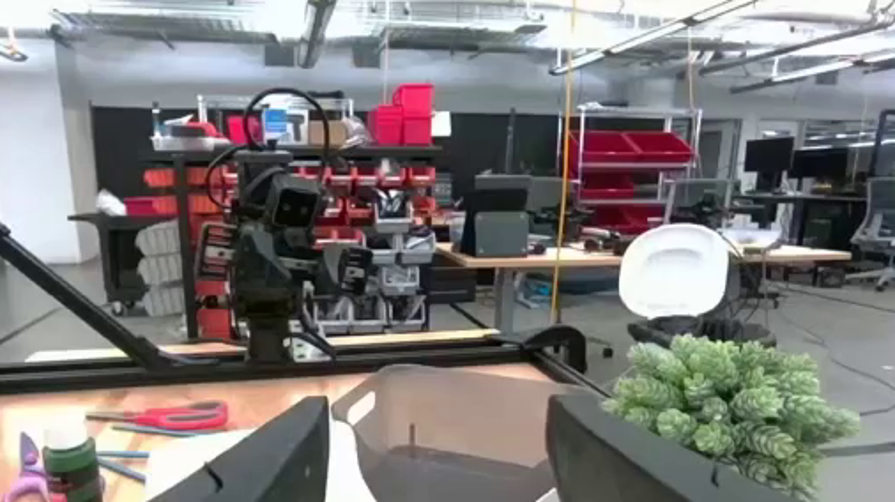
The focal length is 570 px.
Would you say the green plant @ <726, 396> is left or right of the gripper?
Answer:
Right, as far as I can tell.
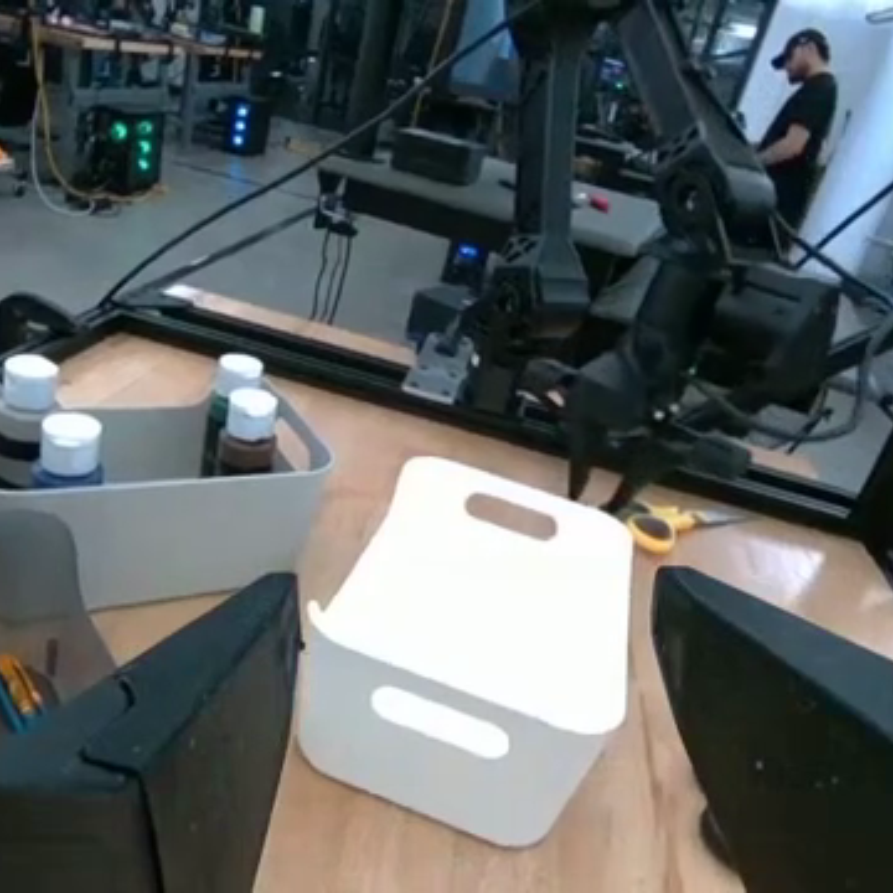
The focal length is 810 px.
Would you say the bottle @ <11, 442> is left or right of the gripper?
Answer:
Left, as far as I can tell.
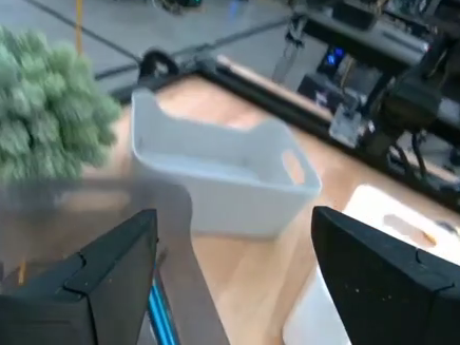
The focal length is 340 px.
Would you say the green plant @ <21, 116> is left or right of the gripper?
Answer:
Left, as far as I can tell.
